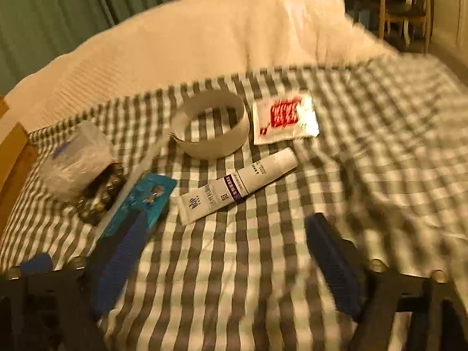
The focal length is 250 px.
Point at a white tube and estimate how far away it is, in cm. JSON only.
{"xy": [222, 192], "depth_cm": 21.0}
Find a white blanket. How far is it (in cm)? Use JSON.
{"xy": [271, 23], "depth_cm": 38.6}
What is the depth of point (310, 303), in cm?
12.8
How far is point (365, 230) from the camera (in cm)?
14.0
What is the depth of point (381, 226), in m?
0.132
